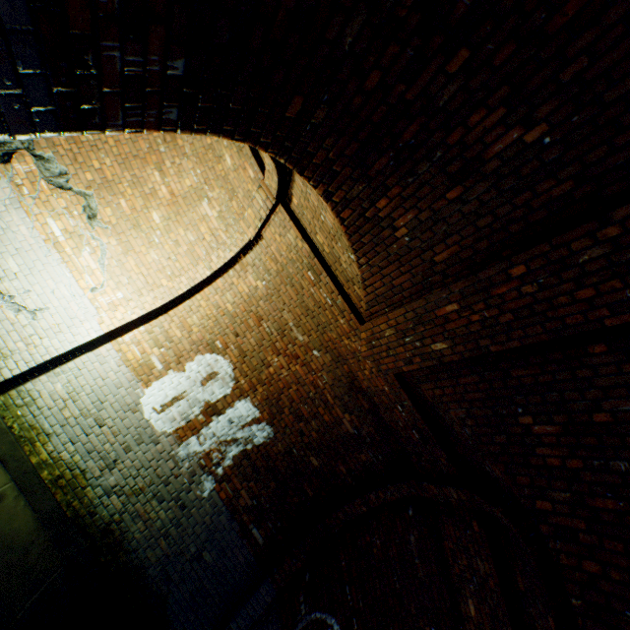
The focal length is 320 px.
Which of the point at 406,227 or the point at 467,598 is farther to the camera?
the point at 467,598

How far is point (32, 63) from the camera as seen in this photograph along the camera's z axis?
1.16 m

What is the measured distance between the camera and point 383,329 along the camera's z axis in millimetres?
4141

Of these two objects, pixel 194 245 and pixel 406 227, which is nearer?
pixel 406 227

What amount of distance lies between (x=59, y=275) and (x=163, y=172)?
2.40 metres

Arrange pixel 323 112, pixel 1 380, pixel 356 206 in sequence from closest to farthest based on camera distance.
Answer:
pixel 323 112 < pixel 356 206 < pixel 1 380

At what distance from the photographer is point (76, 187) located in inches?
207

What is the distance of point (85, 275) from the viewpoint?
5273 millimetres

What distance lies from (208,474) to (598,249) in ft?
19.1

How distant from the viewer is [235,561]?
16.8 ft

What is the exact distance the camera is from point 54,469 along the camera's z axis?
14.6 ft

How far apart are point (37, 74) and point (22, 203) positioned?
514 cm

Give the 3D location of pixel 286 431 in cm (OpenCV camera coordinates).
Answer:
(-52, 216, 582)

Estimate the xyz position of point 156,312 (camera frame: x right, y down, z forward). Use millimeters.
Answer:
(-2841, -44, 5629)

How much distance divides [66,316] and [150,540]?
12.1ft

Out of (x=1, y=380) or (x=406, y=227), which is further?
(x=1, y=380)

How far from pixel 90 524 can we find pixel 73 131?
5.25 metres

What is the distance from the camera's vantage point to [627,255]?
7.06ft

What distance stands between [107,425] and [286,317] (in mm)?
3260

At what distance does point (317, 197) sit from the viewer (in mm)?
3508

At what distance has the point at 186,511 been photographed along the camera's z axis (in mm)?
5023

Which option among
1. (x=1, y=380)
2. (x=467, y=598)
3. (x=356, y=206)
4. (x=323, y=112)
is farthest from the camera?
(x=467, y=598)

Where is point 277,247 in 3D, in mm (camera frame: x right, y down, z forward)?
(-595, -1059, 4945)
